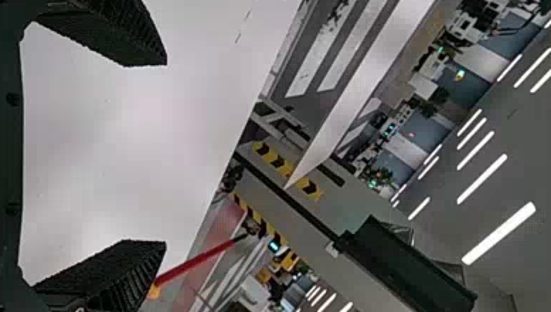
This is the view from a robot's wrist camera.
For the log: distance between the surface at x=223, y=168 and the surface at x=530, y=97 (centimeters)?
That's roughly 865.6 cm.
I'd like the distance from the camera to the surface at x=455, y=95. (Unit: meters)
I'd say 12.409 m.
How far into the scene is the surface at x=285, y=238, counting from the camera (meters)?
2.920 m.
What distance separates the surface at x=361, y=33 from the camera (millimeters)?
I'd estimate 3241 mm.
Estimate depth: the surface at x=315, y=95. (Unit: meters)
3.446 m.
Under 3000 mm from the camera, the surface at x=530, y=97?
Nope
